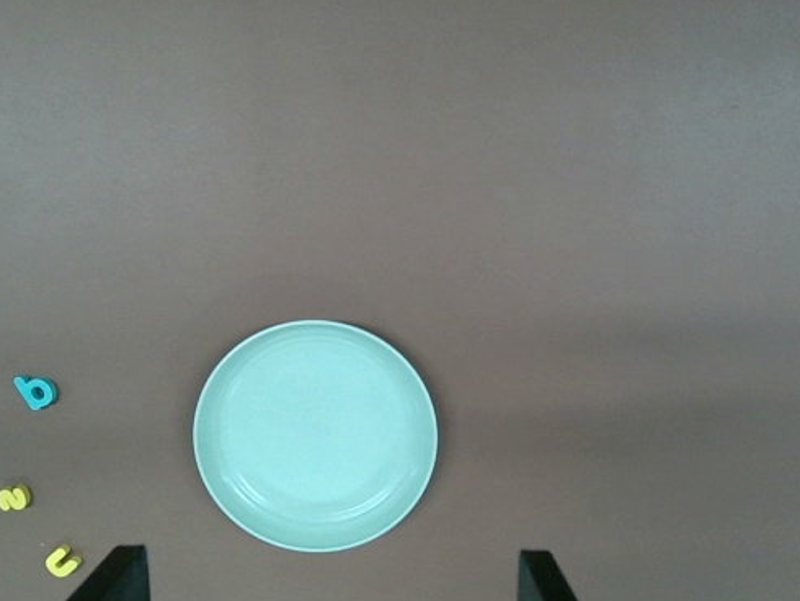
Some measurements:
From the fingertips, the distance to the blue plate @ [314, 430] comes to 0.374 m.
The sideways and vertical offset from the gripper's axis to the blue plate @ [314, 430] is 0.042 m to the left and 0.064 m down.
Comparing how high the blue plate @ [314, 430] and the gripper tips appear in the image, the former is higher.
